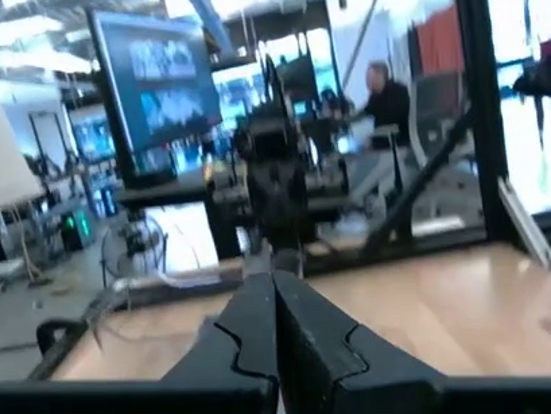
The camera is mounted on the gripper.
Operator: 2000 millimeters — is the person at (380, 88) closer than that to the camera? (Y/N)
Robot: N.
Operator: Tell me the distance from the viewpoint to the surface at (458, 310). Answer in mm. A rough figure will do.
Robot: 573 millimeters.
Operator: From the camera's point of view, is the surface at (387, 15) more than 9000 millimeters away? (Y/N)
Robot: N.
